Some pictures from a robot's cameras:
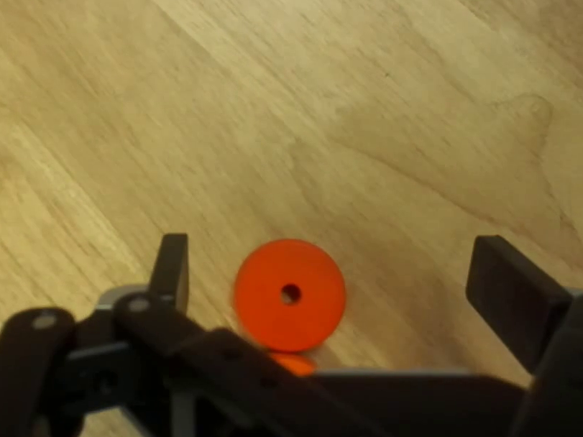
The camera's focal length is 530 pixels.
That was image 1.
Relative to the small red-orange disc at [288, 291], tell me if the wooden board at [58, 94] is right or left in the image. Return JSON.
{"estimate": "left"}
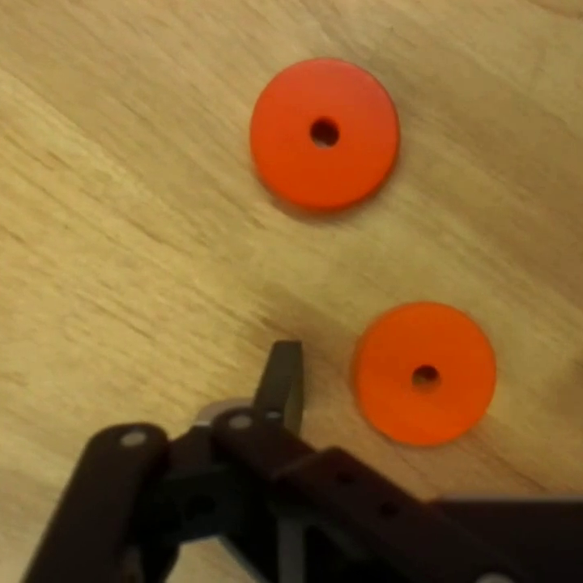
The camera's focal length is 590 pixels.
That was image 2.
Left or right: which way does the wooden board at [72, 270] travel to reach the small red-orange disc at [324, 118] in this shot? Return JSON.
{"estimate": "right"}
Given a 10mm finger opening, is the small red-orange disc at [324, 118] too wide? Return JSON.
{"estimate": true}
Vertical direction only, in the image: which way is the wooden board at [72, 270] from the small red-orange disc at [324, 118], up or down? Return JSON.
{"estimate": "down"}
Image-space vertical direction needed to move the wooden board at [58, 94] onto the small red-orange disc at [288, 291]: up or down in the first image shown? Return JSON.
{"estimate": "down"}
